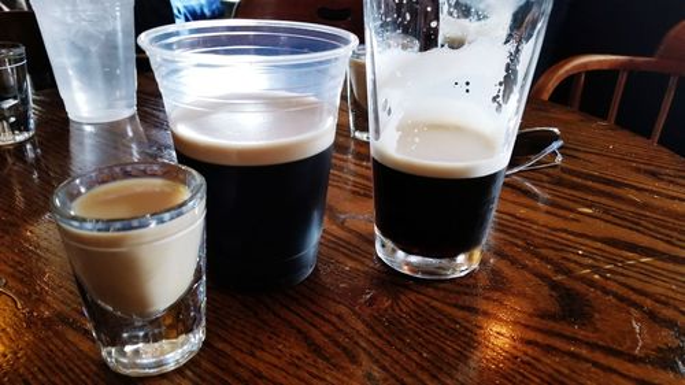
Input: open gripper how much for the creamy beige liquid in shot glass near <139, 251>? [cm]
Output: Something like 4.6 centimetres.
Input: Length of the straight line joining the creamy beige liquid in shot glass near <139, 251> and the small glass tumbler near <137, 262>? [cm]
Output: That's roughly 0.4 centimetres.
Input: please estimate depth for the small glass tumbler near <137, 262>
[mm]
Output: That's 286 millimetres.
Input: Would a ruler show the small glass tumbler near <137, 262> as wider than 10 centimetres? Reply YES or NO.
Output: NO
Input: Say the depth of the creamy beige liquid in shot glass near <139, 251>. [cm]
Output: I'd say 28.4 centimetres.
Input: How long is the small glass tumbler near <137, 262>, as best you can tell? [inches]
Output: Maybe 2.8 inches.
